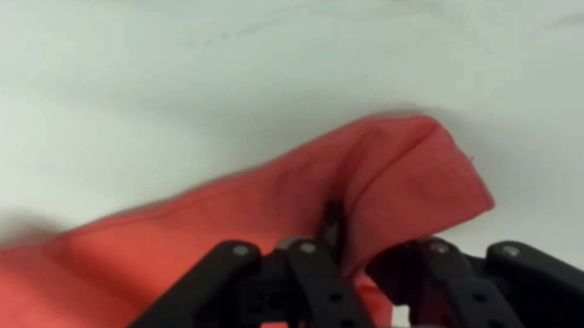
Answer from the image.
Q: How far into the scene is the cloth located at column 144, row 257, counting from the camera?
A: 0.166 meters
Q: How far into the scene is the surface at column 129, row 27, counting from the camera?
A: 0.140 meters
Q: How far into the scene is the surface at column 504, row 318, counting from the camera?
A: 0.093 meters
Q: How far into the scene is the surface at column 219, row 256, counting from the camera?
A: 0.121 meters
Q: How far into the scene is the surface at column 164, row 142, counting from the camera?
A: 0.160 meters
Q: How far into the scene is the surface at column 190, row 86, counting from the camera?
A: 0.148 meters
